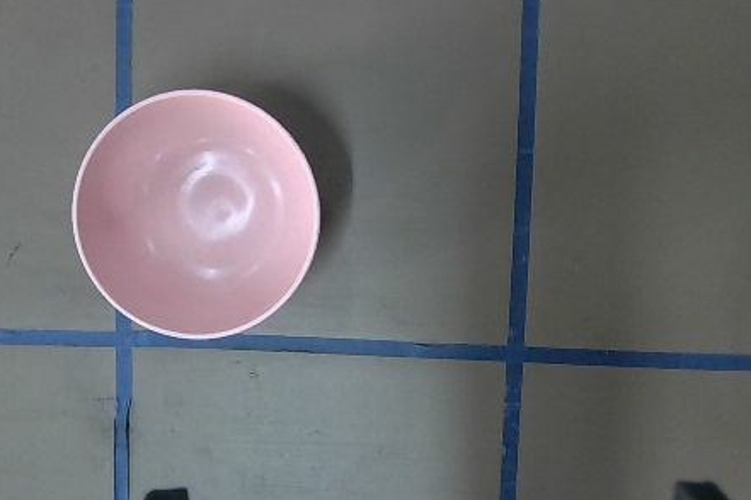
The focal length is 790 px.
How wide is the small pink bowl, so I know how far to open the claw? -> Roughly 13.5 cm.
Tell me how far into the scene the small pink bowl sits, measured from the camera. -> Roughly 47.0 cm.
